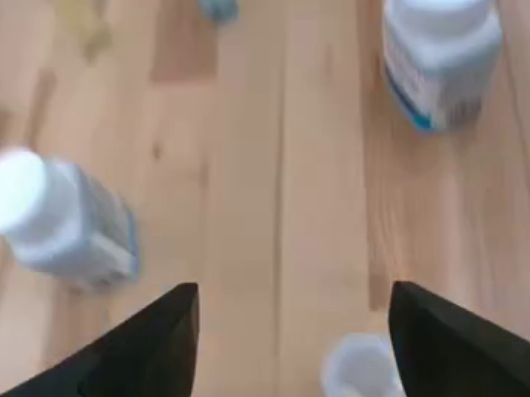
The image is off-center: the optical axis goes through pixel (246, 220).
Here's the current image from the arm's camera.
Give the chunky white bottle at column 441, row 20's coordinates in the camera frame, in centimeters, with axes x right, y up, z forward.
(7.3, 7.7, 18.6)
